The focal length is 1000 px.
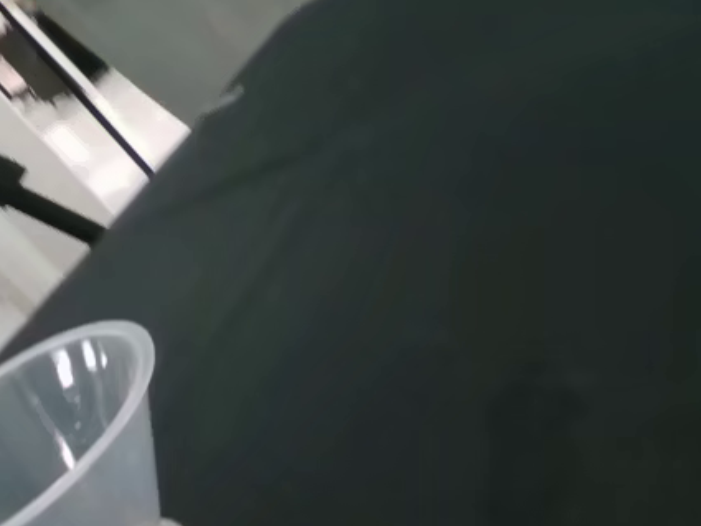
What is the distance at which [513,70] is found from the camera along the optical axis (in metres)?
0.523

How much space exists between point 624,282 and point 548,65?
20.2cm

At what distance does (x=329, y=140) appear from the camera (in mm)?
613

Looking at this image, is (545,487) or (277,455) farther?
(277,455)

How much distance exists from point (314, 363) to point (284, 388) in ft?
0.051

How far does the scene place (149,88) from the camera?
2162 millimetres

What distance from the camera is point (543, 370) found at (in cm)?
31.8

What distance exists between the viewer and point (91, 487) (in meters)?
0.166

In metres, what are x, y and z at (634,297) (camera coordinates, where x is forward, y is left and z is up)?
(0.318, -0.091, -0.011)

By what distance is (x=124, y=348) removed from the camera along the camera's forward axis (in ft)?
0.630

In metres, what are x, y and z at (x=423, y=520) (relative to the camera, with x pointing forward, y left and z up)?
(0.299, -0.022, -0.077)

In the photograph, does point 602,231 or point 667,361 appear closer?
point 667,361

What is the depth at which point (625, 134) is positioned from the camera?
1.315 ft

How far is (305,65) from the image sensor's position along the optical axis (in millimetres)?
776

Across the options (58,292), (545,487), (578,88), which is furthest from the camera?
(58,292)

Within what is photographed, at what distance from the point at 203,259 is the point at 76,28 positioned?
1.645 metres

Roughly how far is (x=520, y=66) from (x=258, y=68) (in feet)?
1.246

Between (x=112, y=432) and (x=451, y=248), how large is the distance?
265 millimetres

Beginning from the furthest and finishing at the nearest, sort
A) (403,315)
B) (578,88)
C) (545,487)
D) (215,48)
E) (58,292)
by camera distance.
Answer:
(215,48)
(58,292)
(578,88)
(403,315)
(545,487)

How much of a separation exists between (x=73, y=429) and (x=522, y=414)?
14.9 centimetres

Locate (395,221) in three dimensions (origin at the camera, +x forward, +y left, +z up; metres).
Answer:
(0.469, -0.021, 0.019)

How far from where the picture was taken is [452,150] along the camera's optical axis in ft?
1.614

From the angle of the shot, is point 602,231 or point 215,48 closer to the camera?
point 602,231
